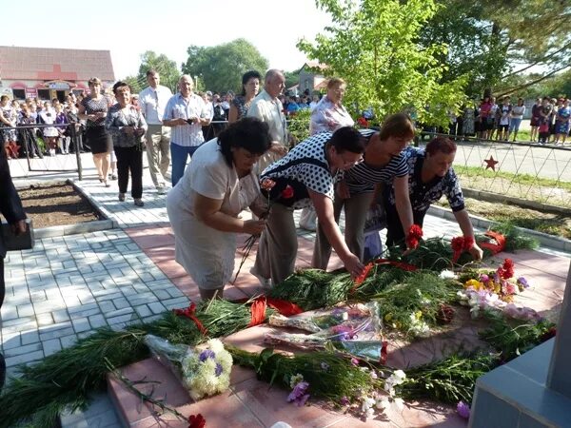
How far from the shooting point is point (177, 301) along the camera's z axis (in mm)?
3623

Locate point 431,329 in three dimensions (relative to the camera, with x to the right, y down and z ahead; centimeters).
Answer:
(86, 68, 262)

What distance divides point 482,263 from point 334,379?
2087 mm

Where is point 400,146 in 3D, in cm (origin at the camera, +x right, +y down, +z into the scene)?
(78, -46, 304)

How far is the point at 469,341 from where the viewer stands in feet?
8.15

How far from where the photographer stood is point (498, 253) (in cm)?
402

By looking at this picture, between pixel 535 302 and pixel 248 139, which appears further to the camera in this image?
pixel 535 302

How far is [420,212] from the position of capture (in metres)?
3.81

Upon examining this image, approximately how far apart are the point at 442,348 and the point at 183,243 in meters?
1.63

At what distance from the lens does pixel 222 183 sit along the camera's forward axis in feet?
8.07

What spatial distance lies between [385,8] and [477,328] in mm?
5619

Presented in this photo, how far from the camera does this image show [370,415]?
6.37 feet

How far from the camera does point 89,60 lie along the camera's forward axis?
175 ft

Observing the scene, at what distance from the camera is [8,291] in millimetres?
3781

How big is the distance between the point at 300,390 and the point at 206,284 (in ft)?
3.50

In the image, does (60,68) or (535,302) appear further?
(60,68)

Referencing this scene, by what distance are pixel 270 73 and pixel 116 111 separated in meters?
2.57

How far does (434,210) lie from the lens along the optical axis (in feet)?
21.8

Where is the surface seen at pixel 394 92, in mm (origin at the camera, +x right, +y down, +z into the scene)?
(1751, -1949, 7172)

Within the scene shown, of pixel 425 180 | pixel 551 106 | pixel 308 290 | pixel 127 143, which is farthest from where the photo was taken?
pixel 551 106

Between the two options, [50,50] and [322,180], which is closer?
[322,180]

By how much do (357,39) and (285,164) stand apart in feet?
16.1

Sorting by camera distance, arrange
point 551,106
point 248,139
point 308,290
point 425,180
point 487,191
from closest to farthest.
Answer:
1. point 248,139
2. point 308,290
3. point 425,180
4. point 487,191
5. point 551,106
